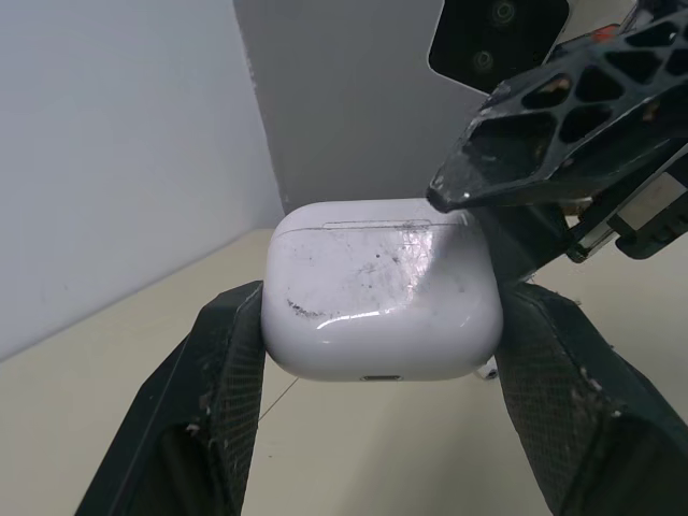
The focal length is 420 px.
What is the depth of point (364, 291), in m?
0.086
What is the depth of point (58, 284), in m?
0.541
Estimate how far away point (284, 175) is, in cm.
85.7
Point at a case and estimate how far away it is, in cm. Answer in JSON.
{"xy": [381, 304], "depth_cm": 8.4}
